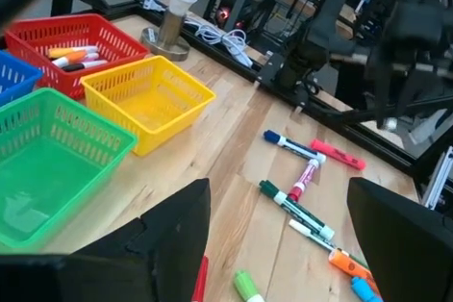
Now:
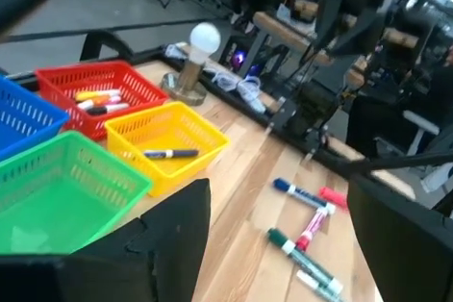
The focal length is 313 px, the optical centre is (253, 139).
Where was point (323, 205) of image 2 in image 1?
[314, 155]
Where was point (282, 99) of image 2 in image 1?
[269, 53]
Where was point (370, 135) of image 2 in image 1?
[359, 88]
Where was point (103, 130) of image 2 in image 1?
[81, 87]
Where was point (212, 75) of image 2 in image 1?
[194, 29]
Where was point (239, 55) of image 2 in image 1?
[223, 11]
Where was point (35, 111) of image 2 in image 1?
[3, 68]
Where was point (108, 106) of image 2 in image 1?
[84, 62]
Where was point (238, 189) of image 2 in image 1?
[227, 144]
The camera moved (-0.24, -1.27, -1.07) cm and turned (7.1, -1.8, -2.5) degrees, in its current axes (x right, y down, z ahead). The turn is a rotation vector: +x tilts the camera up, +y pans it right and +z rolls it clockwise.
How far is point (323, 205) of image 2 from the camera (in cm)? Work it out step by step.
In image 1: (314, 155)
Lens distortion: small
Without the rotation = (314, 155) rotated by (-7.1, 1.8, 2.5) degrees = (324, 198)
Shift in y = 198 - 205 = -7 px, too small to triangulate
Depth ≈ 55.2 cm
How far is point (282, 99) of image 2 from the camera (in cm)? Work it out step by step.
In image 1: (269, 53)
Lens distortion: small
Without the rotation = (269, 53) rotated by (-7.1, 1.8, 2.5) degrees = (281, 94)
Shift in y = 94 - 99 = -5 px, too small to triangulate
Depth ≈ 87.3 cm
